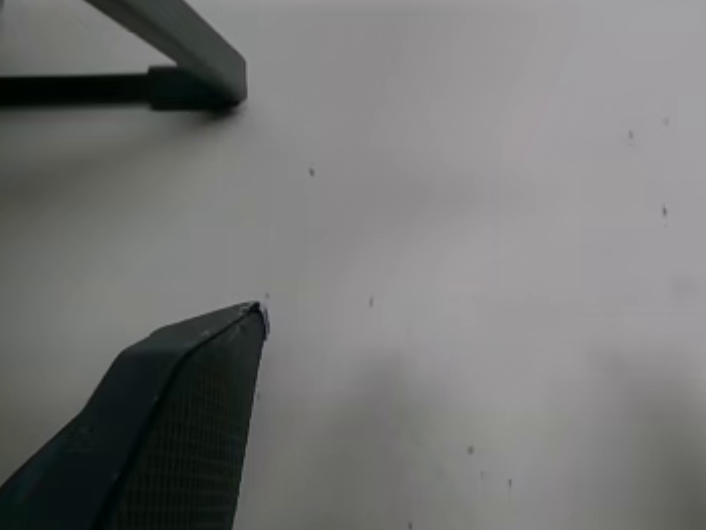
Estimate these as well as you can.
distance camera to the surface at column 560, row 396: 13 cm
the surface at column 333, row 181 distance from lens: 16 cm
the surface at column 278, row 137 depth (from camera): 17 cm
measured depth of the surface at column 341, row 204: 16 cm
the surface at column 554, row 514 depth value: 12 cm
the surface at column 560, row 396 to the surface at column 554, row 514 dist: 2 cm
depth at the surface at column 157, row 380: 7 cm
